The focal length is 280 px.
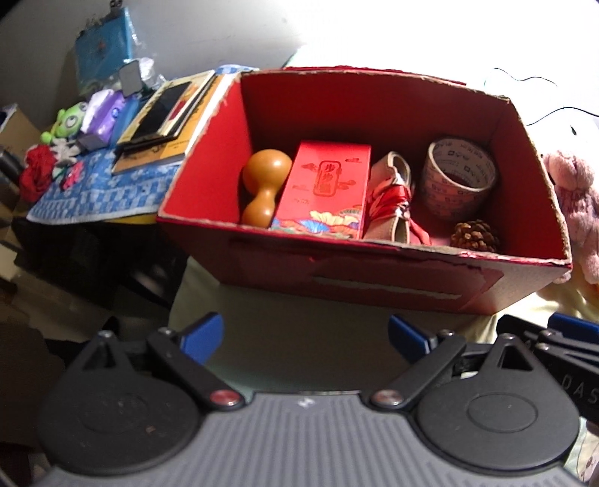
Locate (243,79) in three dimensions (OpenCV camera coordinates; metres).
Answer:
(-0.069, -0.177, 0.247)

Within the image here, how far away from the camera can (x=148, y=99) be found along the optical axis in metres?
0.499

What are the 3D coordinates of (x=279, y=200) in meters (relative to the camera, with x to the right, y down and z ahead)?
(-0.030, -0.049, 0.282)

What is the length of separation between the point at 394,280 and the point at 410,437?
144 millimetres

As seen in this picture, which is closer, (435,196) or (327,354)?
(327,354)

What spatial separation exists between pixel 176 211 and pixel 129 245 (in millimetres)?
771

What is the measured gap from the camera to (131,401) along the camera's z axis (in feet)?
0.162

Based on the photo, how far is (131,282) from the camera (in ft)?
2.551

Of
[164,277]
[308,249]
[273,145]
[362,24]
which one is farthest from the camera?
[164,277]

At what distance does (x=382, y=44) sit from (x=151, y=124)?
0.503 meters

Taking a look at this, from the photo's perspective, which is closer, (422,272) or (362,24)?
(422,272)

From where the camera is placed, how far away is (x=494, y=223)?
24.8 centimetres

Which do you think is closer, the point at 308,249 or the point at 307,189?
the point at 308,249

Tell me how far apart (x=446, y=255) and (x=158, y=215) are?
183 mm

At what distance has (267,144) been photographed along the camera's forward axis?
0.326 meters

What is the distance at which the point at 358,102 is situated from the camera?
0.256 metres

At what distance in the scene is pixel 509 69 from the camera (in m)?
0.417

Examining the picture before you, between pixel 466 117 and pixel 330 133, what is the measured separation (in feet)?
0.511

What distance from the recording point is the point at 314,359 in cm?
24.1

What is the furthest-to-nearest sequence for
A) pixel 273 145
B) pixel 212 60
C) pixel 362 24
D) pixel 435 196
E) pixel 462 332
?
1. pixel 212 60
2. pixel 362 24
3. pixel 273 145
4. pixel 435 196
5. pixel 462 332

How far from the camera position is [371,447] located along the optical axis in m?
0.044

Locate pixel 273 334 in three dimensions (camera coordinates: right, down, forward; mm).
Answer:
(-34, 81, 255)
